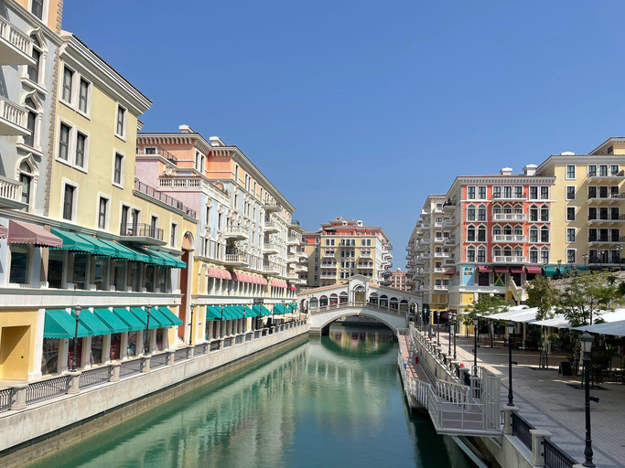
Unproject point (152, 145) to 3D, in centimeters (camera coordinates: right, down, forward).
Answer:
(-1437, -793, 4923)

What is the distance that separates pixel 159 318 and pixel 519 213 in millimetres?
43030

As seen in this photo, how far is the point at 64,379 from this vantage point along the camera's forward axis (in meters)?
19.1

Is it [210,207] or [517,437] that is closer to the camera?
[517,437]

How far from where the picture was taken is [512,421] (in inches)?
568

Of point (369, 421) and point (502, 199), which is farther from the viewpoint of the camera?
point (502, 199)

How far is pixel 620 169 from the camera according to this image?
2285 inches

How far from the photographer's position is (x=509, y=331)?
19.5 meters

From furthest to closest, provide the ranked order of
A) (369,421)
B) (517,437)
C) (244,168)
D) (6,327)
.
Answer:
(244,168)
(369,421)
(6,327)
(517,437)

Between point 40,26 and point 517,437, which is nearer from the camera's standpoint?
point 517,437

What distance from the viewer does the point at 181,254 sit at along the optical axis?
37.9 metres

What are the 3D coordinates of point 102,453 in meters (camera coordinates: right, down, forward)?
(-7.20, 7.56, 18.87)

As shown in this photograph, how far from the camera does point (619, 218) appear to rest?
191 ft

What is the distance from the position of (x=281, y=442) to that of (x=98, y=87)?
18615 millimetres

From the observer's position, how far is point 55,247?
20.9 metres

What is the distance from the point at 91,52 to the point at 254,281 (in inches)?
1406

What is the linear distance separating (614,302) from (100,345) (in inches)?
1036

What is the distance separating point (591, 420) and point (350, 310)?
59382mm

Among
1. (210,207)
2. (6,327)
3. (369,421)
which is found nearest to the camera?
(6,327)

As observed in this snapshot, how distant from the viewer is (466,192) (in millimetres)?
62495

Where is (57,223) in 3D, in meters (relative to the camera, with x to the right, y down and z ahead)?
(-10.62, -0.44, 22.86)

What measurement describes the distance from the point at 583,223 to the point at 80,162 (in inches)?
2094

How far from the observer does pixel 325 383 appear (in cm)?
3893
